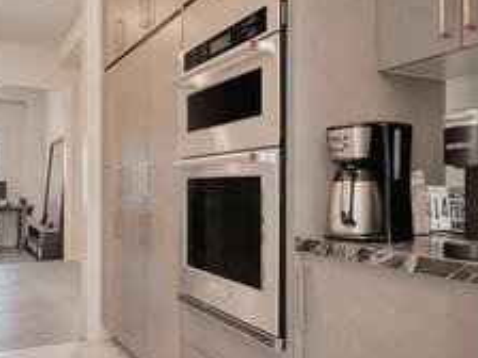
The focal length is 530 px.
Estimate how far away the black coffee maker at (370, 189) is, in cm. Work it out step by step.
Edges: (370, 121), (370, 241)
Real size ~ 33.2 cm
Apparent size = 241 - 121 = 120 px
Depth = focal length * real size / apparent size = 530 * 33.2 / 120 = 146.6 cm
